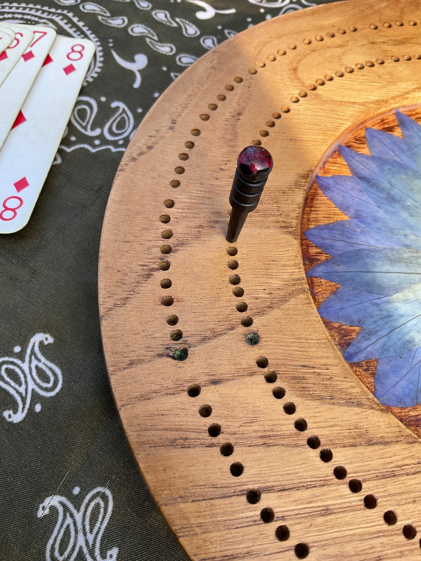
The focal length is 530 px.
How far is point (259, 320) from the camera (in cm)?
20.4
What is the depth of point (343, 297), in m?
0.221
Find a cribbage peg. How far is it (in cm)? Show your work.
Location: (247, 187)
Opposite edges: (230, 242), (260, 146)
Size in the image = sqrt((260 - 230)^2 + (242 - 146)^2) = 101 px
True size ≈ 3.3 cm
Distance from the camera = focal length * true size / size in the image = 530 * 3.3 / 101 = 17.3 cm
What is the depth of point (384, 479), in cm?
18.5
